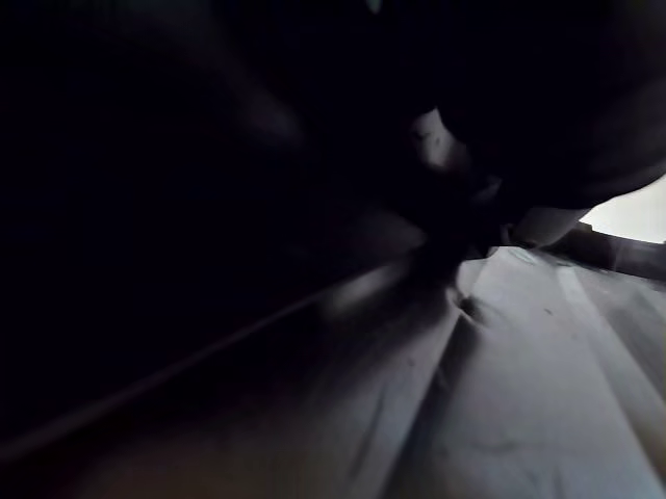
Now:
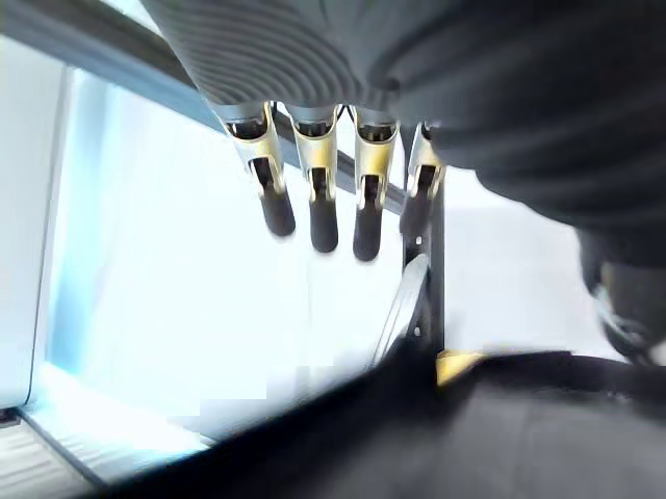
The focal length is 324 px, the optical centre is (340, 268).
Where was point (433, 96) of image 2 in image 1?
moved
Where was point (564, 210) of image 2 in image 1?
on the gripper
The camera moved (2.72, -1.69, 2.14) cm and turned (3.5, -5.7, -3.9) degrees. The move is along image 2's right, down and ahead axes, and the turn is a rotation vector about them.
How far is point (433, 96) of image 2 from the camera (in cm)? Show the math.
Match in image 1: it moved, so can't triangulate
Depth ≈ 6.8 cm
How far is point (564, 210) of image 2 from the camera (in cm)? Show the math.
Match in image 1: it moves with the camera, so can't triangulate
Depth ≈ 8.0 cm
